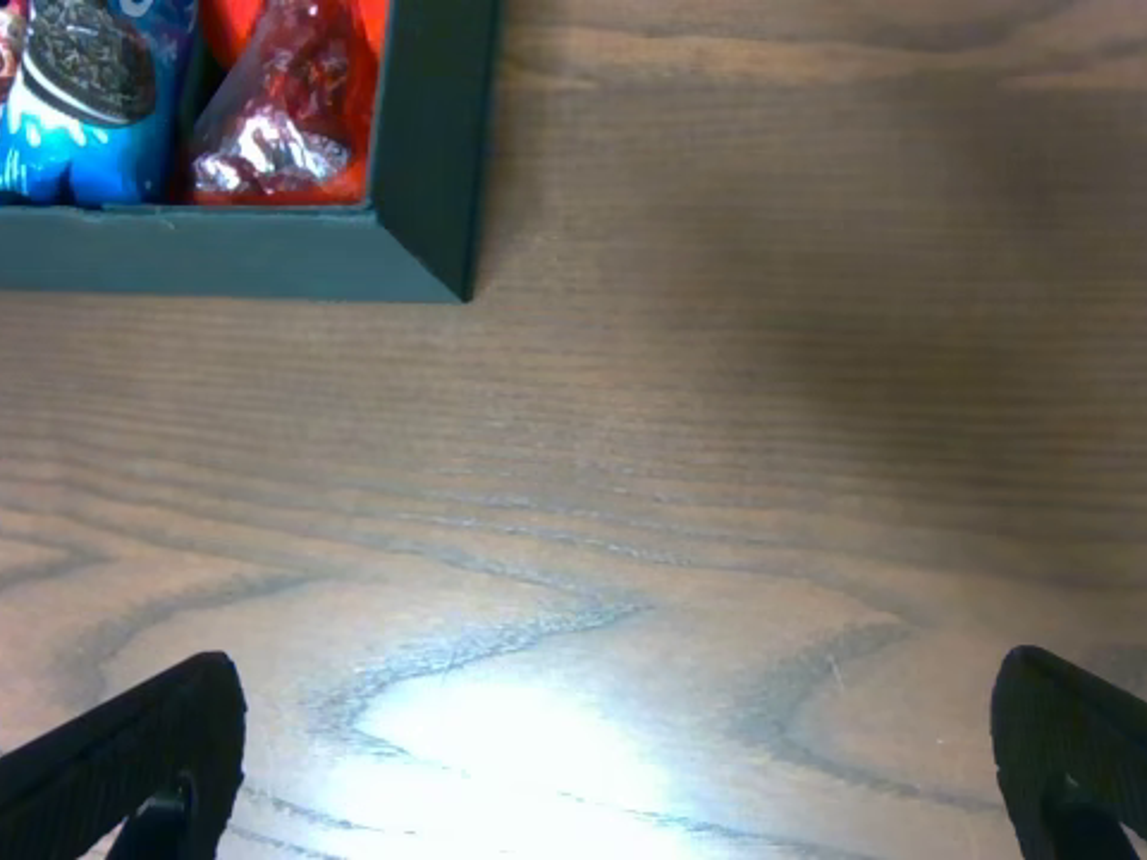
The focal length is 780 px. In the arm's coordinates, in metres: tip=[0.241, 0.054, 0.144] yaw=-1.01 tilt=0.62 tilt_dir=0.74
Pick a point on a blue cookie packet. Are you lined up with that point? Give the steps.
Blue cookie packet: pixel (84, 123)
Going straight down, the gripper lands at: (670, 622)
Offset right in the image ≈ -0.159 m
Offset up in the image ≈ 0.140 m
Image right, in the arm's axes = (cos(yaw), sin(yaw)) = (cos(-1.01), sin(-1.01)) = (0.532, -0.847)
Image up, in the arm's axes = (-sin(yaw), cos(yaw)) = (0.847, 0.532)
Move = offset right × image right + offset up × image up = -0.159 × (0.532, -0.847) + 0.140 × (0.847, 0.532) = (0.034, 0.209) m
Target = tip + move = (0.241, 0.054) + (0.034, 0.209) = (0.275, 0.263) m
Distance to move = √(0.034² + 0.209²) = 0.212 m
Lined up (within 0.02 m)? 0.212 ≥ 0.02, so no
